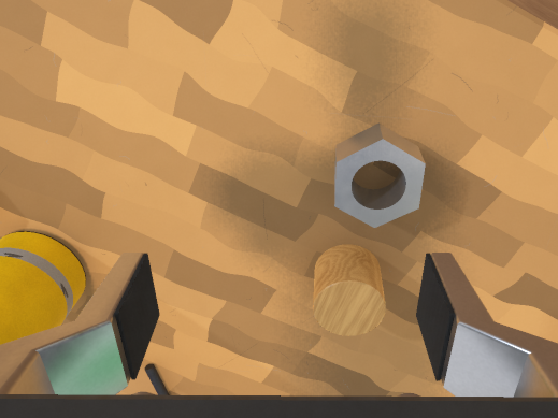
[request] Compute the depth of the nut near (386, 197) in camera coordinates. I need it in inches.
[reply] 8.9 in.
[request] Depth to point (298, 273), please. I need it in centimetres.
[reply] 26.7 cm.
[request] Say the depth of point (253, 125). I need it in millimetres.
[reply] 227 mm.
